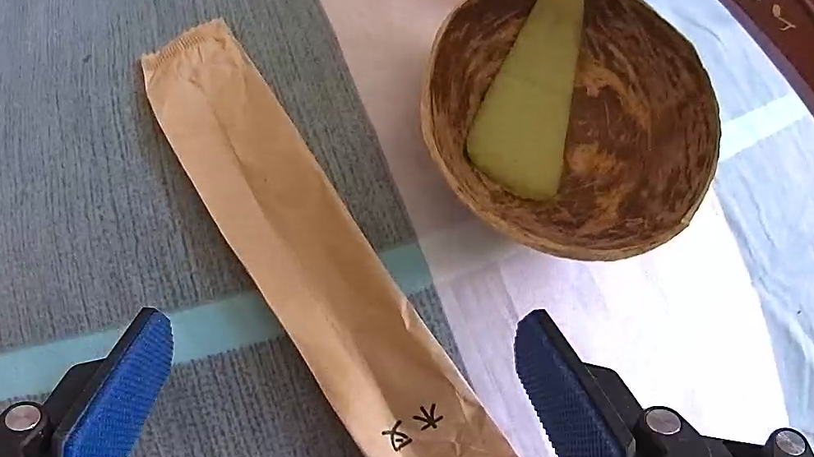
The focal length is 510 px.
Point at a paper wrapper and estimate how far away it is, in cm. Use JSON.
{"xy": [434, 447], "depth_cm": 12.5}
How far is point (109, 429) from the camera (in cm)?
7.9
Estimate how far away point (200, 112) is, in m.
0.159
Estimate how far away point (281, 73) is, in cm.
17.2
